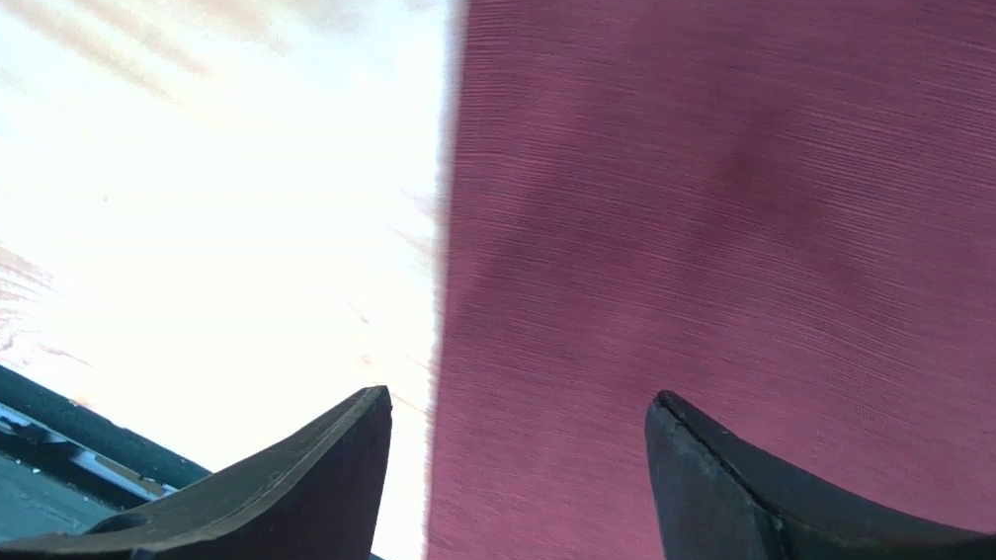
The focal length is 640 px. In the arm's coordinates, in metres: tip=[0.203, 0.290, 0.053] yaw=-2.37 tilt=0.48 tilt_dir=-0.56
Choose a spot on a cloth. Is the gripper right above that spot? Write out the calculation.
Cloth: pixel (783, 246)
Going straight down, the gripper lands at: (532, 338)
Gap right in the image: about 0.065 m
Gap up in the image: about 0.030 m
Image right, in the arm's axes = (cos(yaw), sin(yaw)) = (cos(-2.37), sin(-2.37)) = (-0.717, -0.697)
Image up, in the arm's axes = (-sin(yaw), cos(yaw)) = (0.697, -0.717)
Move = gap right * image right + gap up * image up = 0.065 * (-0.717, -0.697) + 0.030 * (0.697, -0.717) = (-0.026, -0.067) m
New position = tip + move = (0.203, 0.290) + (-0.026, -0.067) = (0.177, 0.223) m
Distance to move = sqrt((-0.026)^2 + (-0.067)^2) = 0.072 m
Lined up (within 0.02 m)? 0.072 >= 0.02, so no
